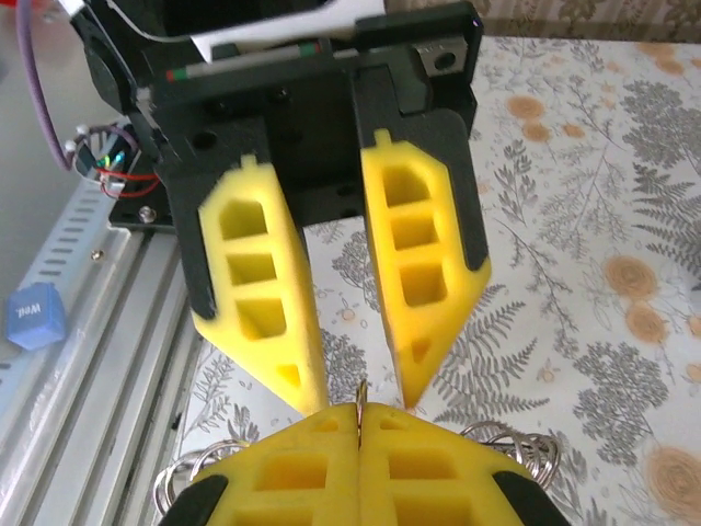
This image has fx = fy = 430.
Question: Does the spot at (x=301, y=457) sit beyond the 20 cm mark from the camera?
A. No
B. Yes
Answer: A

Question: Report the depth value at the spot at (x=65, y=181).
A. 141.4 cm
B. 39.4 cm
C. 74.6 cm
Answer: B

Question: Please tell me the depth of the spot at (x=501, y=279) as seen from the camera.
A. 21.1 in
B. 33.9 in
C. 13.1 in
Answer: C

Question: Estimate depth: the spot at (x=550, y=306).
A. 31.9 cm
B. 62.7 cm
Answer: A

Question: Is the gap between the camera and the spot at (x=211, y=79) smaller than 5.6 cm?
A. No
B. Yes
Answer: A

